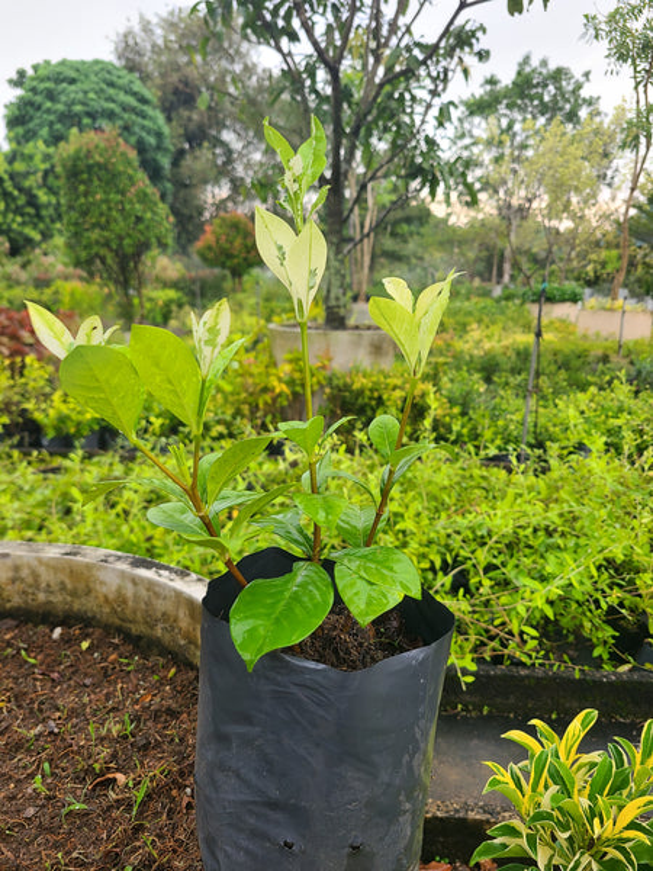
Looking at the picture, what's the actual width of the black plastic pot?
16 cm

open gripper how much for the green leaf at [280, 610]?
4 cm

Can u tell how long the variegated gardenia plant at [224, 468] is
32 cm

